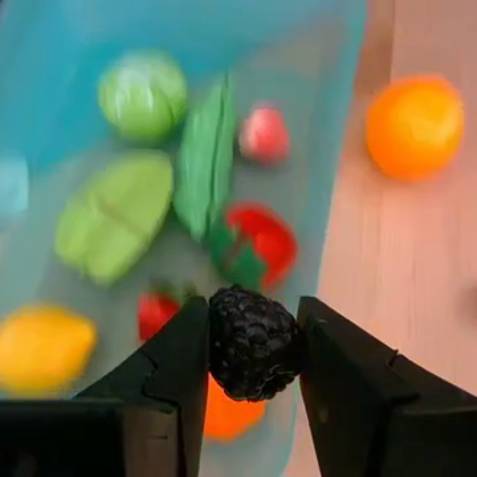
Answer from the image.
More than 2.7 cm wide: is that true of the round green cabbage? Yes or no?
yes
Measure the lemon at x=33, y=347 to the green leaf at x=114, y=216, straight line. (in centimeters) Roughly is fine.
7
Measure the green pod at x=206, y=157 to the round green cabbage at x=142, y=97, straight line. (in centimeters) Roughly is fine.
5
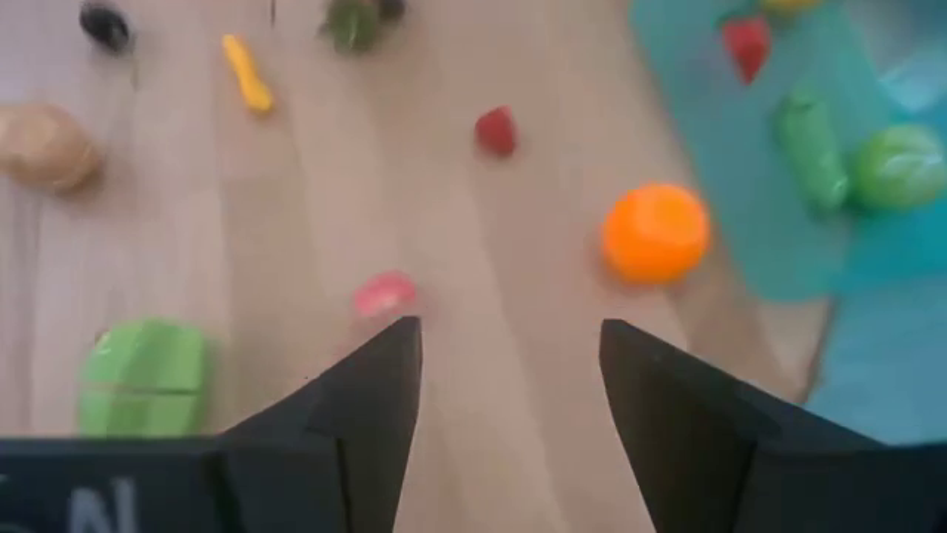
More than 12 cm wide: is that true of the orange? Yes or no?
no
